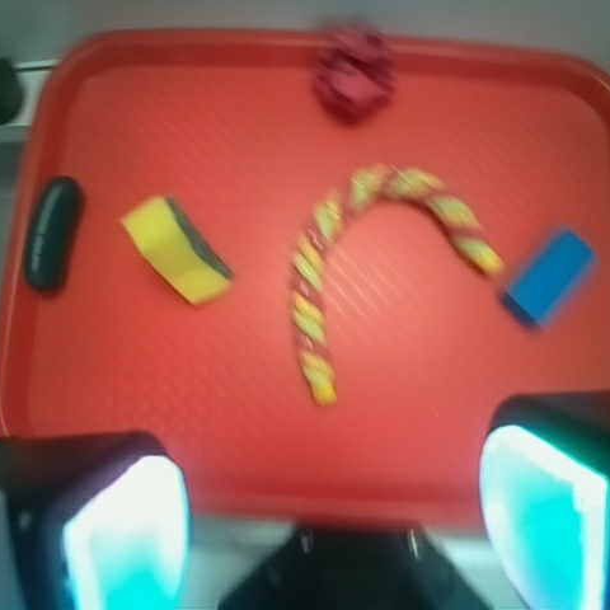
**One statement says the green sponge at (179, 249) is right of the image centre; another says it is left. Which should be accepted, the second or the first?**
The second

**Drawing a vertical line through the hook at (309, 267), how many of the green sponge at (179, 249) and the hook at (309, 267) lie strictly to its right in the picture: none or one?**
None

